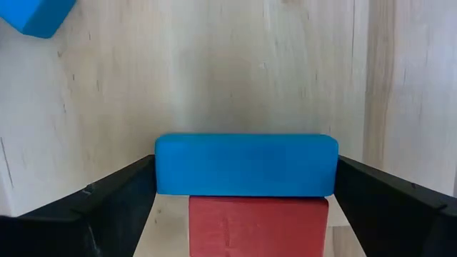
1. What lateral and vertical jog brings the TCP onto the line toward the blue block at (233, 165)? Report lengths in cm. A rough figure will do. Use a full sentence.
The gripper is lined up with the blue block at (233, 165) once it moves 1cm to the left and 1cm up.
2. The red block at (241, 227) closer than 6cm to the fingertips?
Yes.
